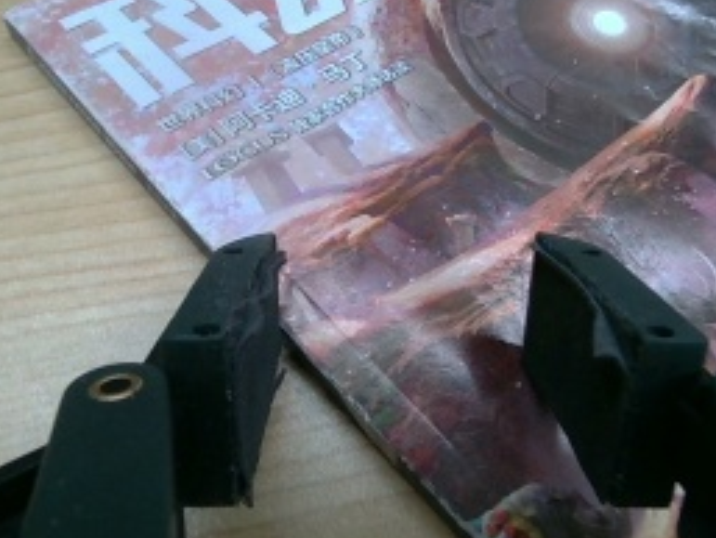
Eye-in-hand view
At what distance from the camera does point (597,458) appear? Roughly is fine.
8 cm

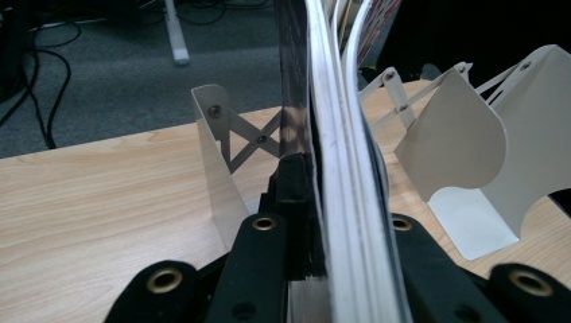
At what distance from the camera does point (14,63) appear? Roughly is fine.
121 cm

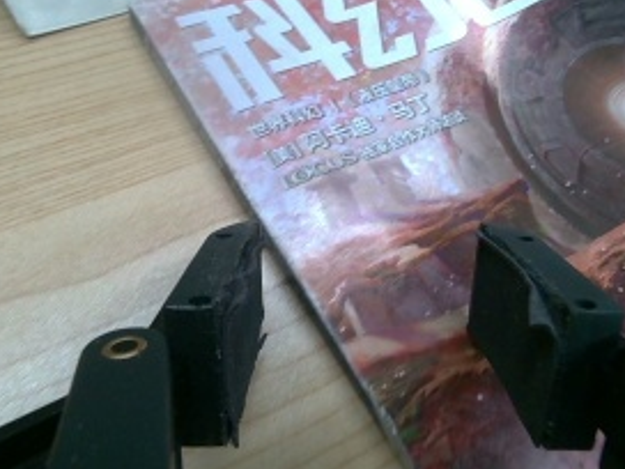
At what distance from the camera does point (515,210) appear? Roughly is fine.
13 cm

